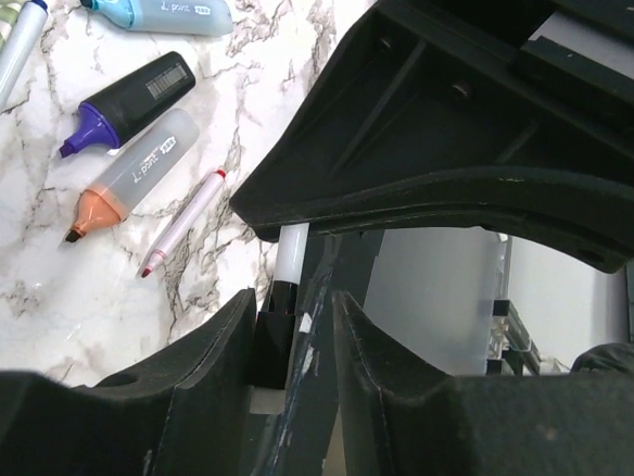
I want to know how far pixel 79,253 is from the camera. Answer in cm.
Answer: 21.3
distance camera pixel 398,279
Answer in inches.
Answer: 18.8
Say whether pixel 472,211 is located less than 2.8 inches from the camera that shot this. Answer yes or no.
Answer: No
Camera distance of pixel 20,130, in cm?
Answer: 19.7
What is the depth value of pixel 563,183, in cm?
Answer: 9.8
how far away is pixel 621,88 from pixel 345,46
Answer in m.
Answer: 0.076
